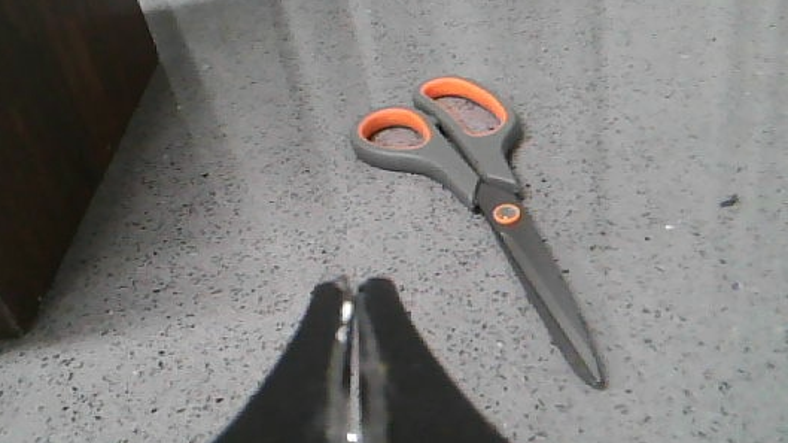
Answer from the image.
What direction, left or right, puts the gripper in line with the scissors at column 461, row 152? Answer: right
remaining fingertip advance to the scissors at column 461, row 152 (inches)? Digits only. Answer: 9
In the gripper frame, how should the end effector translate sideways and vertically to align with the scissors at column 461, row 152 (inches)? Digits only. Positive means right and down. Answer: (2, 2)
